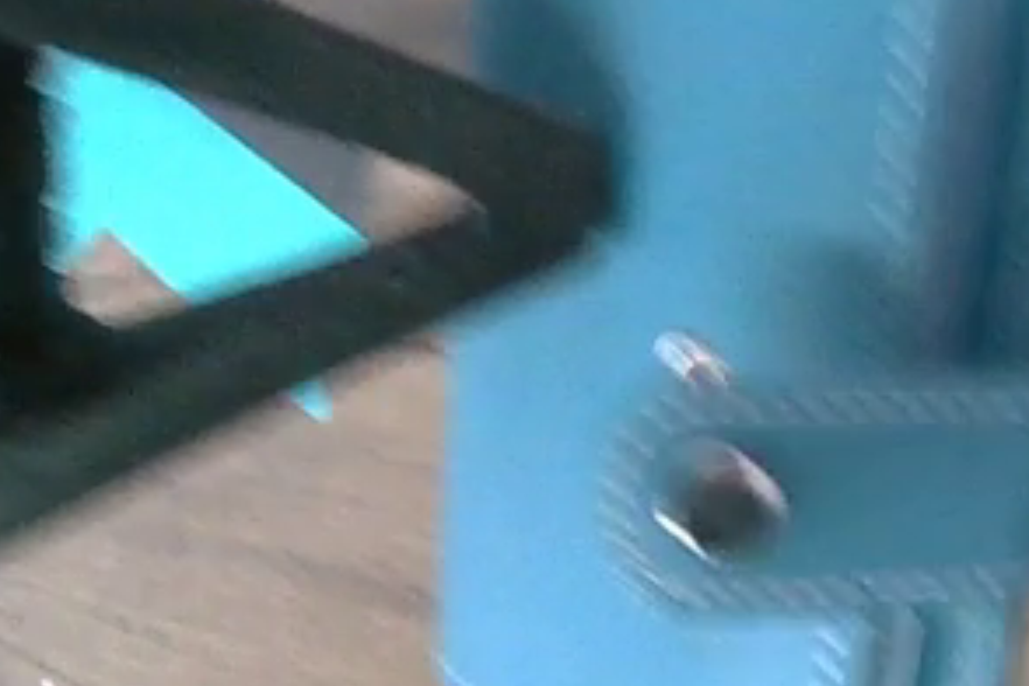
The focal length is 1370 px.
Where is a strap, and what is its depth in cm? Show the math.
Location: (922, 484)
Opposite edges: (841, 384), (873, 606)
Size in pixels = sqrt((873 - 841)^2 + (606 - 384)^2) = 224 px
Physical size ≈ 2.0 cm
Depth = focal length * physical size / size in pixels = 1370 * 2.0 / 224 = 12.2 cm
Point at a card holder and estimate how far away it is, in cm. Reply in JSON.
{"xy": [768, 467], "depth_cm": 11.7}
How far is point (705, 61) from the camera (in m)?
0.14
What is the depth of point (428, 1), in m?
0.19
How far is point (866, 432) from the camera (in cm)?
11.8
